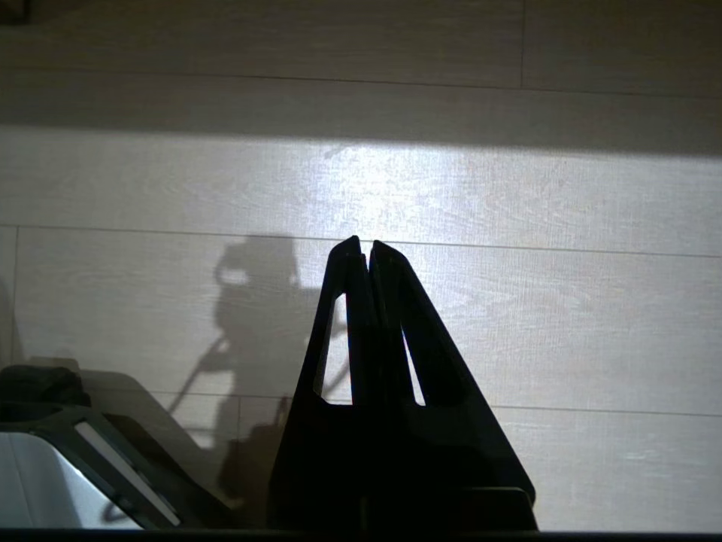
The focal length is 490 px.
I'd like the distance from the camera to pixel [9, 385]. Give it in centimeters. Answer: Approximately 46.0 centimeters.
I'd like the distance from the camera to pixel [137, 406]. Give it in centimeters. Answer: Approximately 55.8 centimeters.
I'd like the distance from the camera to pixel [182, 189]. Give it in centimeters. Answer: Approximately 56.4 centimeters.
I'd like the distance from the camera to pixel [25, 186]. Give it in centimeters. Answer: Approximately 55.0 centimeters.
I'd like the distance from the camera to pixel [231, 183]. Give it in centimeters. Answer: Approximately 56.8 centimeters.
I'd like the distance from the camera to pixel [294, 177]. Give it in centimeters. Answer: Approximately 57.3 centimeters.
